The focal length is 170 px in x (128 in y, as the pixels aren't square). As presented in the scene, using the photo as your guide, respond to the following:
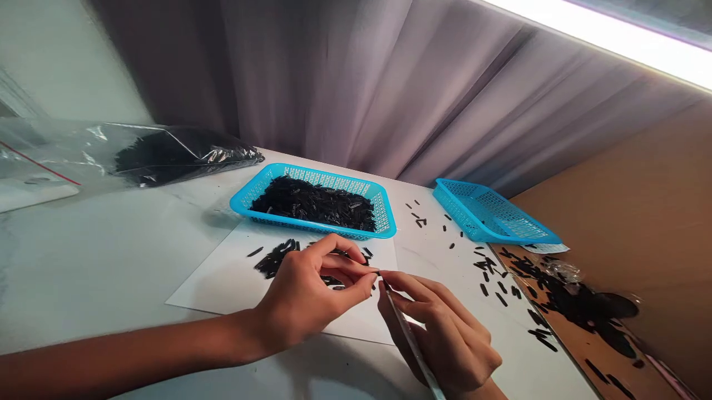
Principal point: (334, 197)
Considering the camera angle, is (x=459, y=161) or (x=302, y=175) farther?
(x=459, y=161)

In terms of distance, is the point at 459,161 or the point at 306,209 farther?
the point at 459,161

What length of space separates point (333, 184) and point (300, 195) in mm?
115

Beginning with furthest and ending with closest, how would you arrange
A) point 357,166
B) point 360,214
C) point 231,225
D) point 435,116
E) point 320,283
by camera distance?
point 357,166 > point 435,116 > point 360,214 > point 231,225 > point 320,283

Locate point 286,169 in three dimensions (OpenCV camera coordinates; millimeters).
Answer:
(-113, -86, 408)

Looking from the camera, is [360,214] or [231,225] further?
[360,214]

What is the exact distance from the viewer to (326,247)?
0.164m

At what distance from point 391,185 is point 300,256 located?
0.470m

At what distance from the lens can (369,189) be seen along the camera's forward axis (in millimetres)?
432

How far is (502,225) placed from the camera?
49.5cm

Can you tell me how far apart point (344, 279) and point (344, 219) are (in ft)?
0.534

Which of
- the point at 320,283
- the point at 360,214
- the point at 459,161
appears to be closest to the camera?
the point at 320,283

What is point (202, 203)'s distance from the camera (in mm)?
326

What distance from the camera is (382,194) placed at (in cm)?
40.1

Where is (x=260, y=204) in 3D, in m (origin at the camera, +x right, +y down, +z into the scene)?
(-0.135, 0.019, 0.317)

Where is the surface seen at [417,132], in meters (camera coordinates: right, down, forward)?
(0.218, -0.223, 0.456)

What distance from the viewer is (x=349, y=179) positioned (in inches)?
16.69

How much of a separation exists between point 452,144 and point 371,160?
22.5 centimetres

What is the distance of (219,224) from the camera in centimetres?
29.7

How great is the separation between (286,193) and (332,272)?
22.3 centimetres

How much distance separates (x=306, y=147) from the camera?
1.852 ft

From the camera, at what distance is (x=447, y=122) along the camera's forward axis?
0.426 m

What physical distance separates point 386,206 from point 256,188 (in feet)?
0.853
